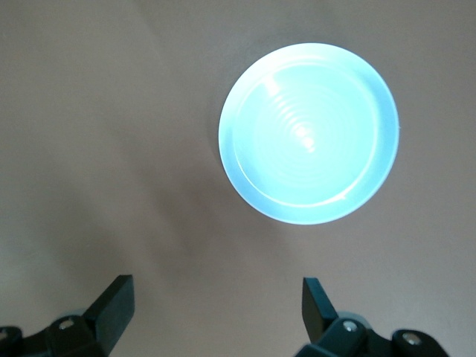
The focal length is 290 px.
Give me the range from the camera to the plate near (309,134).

approximately 308 millimetres

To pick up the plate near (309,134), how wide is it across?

approximately 186 millimetres

